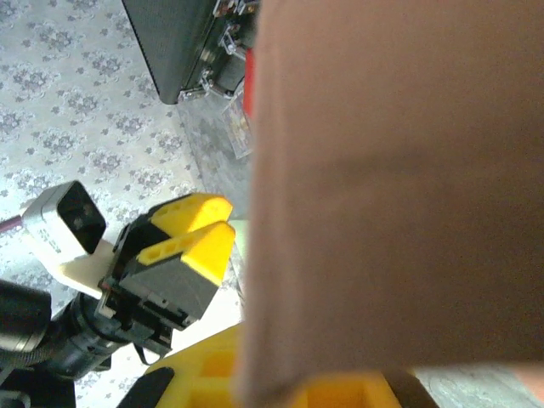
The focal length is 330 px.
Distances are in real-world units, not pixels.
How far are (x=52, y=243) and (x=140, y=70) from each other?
55.4 centimetres

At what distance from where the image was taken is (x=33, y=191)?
23.80 inches

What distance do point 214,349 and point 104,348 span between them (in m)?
0.231

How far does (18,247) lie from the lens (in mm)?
605

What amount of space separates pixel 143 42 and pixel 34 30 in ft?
1.101

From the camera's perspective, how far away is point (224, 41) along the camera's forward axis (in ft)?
0.919

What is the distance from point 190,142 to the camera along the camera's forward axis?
657 millimetres

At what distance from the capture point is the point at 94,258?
22.8cm

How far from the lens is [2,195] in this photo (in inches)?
23.03

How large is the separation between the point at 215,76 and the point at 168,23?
0.307 feet

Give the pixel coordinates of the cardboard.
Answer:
[399,188]

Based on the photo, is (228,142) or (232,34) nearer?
(232,34)

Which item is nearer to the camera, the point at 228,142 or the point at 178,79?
the point at 178,79

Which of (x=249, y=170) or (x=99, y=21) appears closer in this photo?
(x=249, y=170)

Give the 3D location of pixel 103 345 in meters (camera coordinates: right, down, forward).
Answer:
(-0.129, 0.107, 0.250)

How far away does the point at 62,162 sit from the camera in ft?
2.033

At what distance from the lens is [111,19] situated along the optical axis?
2.054 feet

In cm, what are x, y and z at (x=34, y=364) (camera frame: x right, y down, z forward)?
(-18.5, 12.4, 25.5)
